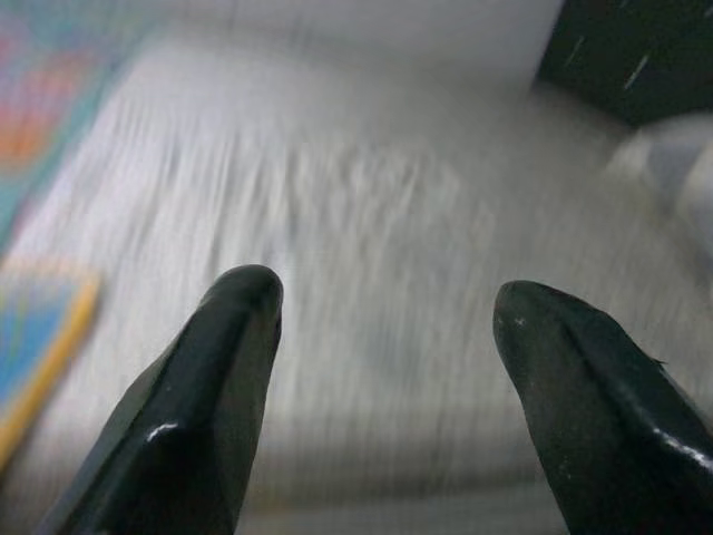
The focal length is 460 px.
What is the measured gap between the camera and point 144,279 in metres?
0.412

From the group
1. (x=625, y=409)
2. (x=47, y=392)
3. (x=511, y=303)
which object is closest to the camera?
(x=625, y=409)

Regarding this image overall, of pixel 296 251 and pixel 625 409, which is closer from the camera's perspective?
pixel 625 409

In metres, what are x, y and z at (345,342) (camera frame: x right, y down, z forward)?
(-0.015, 0.063, 0.393)

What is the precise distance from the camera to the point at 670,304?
1.857 feet

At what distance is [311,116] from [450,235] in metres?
0.455

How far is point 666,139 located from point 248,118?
2.564 feet

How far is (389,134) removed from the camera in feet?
2.974

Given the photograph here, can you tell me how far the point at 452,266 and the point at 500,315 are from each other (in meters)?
0.434

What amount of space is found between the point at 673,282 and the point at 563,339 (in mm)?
674

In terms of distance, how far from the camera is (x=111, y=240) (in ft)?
1.474

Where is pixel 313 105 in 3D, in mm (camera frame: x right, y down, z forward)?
(-108, -353, 974)

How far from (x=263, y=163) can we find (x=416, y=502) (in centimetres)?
50.9

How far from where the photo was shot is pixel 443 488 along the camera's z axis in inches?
13.18

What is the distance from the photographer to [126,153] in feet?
2.009

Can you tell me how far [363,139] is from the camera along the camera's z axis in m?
0.848

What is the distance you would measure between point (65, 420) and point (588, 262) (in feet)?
1.986

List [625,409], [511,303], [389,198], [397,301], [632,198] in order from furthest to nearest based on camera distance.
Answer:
[632,198] → [389,198] → [397,301] → [511,303] → [625,409]

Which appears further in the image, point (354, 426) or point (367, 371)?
point (367, 371)

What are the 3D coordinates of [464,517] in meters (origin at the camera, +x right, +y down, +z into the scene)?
(0.077, 0.190, 0.348)

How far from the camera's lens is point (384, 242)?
54.9 centimetres

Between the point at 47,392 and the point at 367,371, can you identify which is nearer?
the point at 47,392

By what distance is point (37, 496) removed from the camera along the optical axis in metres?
0.261
